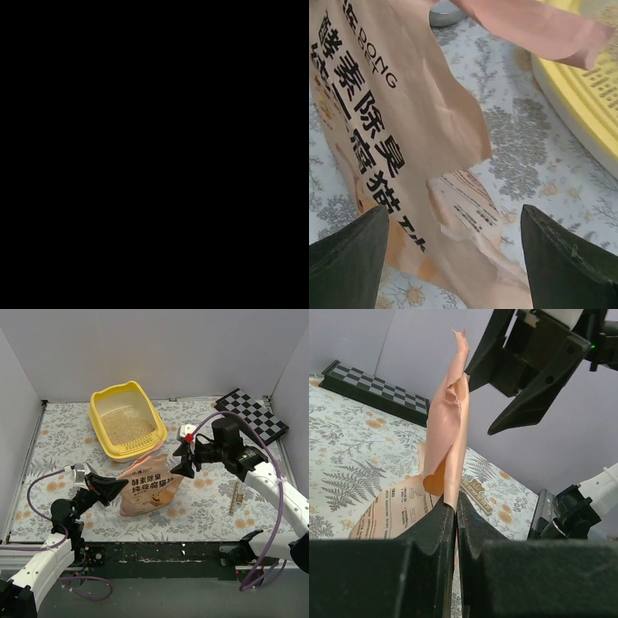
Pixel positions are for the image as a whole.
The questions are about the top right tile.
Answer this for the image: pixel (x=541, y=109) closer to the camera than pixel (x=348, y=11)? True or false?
false
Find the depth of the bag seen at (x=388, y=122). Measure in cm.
approx. 18.3cm
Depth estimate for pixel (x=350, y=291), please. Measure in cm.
approx. 9.6cm
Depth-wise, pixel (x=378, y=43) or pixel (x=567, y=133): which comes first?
pixel (x=378, y=43)
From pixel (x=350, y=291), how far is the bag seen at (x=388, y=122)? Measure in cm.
approx. 10.4cm
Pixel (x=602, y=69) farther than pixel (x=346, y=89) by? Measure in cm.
approx. 14.8cm
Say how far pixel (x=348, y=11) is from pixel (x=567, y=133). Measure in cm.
approx. 31.7cm
